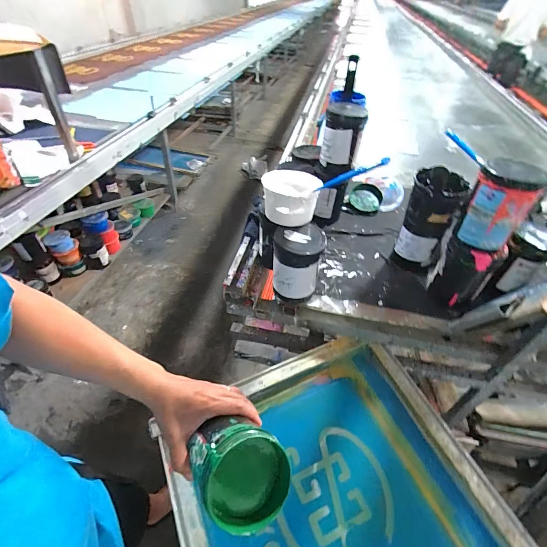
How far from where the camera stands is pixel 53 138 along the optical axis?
55.14 inches

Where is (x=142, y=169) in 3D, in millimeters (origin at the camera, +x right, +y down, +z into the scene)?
(-1060, -842, 2586)

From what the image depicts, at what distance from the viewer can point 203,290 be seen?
1926 millimetres

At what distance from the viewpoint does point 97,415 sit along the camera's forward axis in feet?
4.59

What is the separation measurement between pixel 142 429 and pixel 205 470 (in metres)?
1.22

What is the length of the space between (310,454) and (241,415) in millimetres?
301

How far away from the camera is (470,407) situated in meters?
0.86

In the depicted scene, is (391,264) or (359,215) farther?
(359,215)

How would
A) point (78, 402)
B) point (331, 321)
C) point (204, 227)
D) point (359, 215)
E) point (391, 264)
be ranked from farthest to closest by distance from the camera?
point (204, 227) → point (78, 402) → point (359, 215) → point (391, 264) → point (331, 321)

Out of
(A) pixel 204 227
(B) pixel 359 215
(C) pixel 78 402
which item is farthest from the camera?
(A) pixel 204 227

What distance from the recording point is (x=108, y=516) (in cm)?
50.6

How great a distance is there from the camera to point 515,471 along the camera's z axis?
1.17 metres

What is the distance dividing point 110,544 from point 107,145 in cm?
141.0

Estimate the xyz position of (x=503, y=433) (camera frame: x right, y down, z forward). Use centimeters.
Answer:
(81.8, 56.8, 113.8)

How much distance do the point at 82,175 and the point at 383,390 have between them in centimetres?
118.9

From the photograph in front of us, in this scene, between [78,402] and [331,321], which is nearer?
[331,321]

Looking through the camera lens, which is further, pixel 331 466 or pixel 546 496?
pixel 546 496

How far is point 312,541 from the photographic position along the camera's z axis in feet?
1.86

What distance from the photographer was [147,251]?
2.23 m

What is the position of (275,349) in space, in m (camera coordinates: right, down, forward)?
(0.007, 0.233, 0.982)

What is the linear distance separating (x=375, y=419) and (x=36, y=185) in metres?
1.28

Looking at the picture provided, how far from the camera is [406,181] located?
137.2 cm

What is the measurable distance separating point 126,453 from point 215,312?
0.76 m
